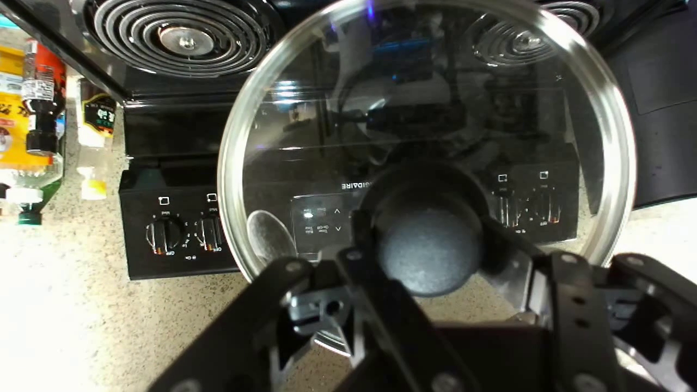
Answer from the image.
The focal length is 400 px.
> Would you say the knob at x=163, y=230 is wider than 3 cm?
yes
